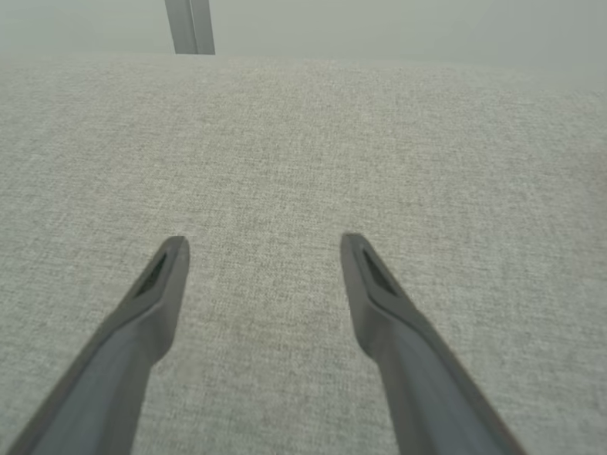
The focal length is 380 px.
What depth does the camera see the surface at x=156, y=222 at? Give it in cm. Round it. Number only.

16

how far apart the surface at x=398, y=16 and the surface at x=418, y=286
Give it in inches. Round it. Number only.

21

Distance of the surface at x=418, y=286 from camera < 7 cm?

no

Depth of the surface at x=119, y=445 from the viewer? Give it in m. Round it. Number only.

0.06

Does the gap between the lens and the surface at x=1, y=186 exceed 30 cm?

no

